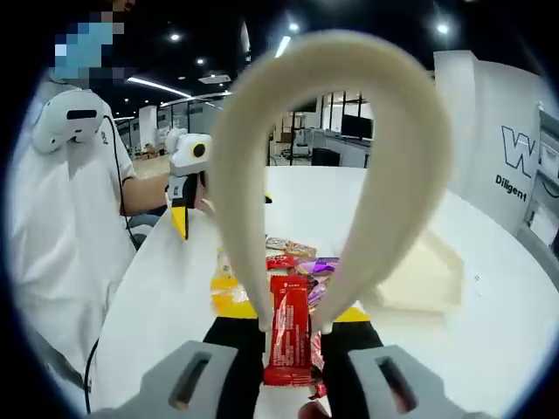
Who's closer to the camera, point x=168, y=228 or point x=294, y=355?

Point x=294, y=355

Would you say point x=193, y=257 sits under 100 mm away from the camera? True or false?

False

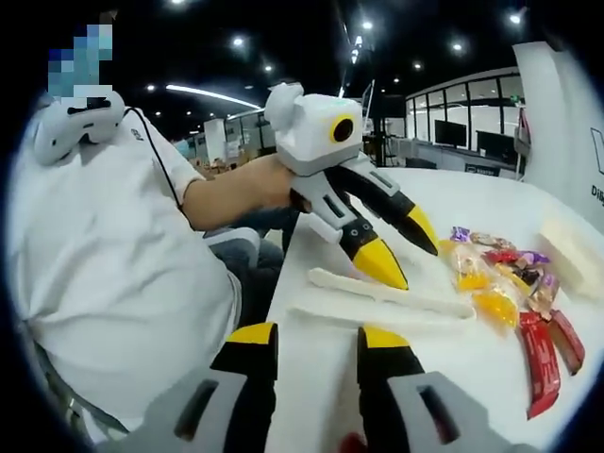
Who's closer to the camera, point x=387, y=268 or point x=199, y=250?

Point x=387, y=268

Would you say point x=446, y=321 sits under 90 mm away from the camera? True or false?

False

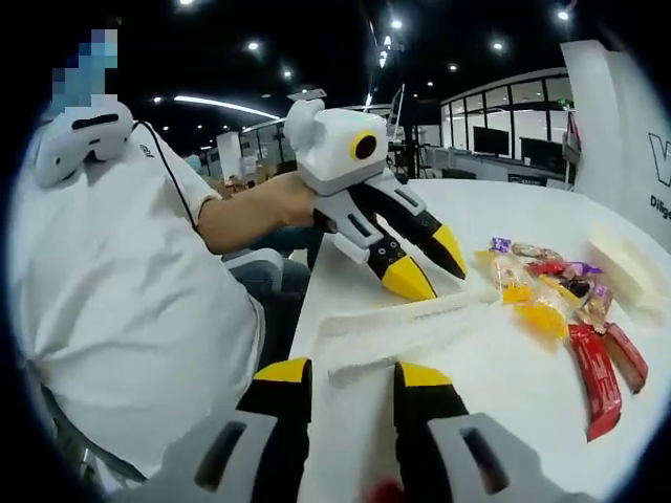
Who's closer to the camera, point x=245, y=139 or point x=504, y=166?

Point x=504, y=166

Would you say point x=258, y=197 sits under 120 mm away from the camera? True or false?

False

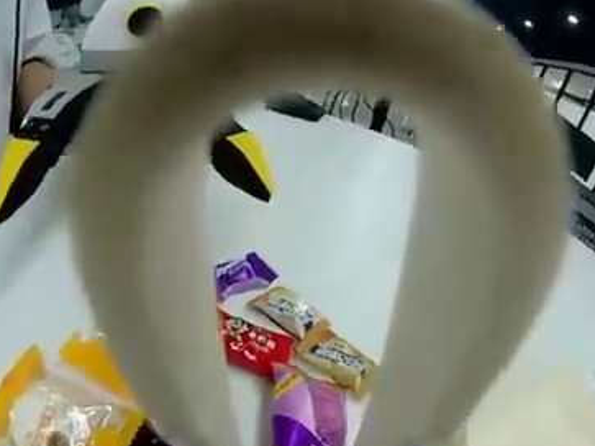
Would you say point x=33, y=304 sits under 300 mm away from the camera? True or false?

True

